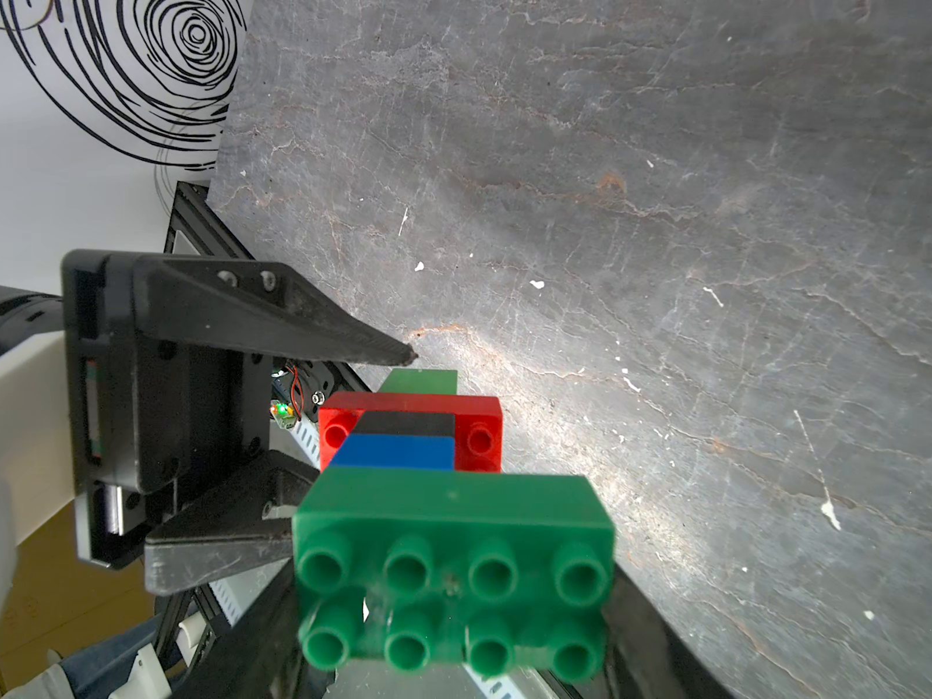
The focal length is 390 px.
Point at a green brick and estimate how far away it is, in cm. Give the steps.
Location: (473, 559)
Edges: (296, 567), (610, 580)
Size in pixels = √((610 − 296)² + (580 − 567)²) = 314 px
Real size ≈ 6.0 cm
Distance from the camera = focal length × real size / size in pixels = 390 × 6.0 / 314 = 7.5 cm
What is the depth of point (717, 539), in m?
0.262
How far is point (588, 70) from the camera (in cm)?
27.6
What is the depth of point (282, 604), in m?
0.076
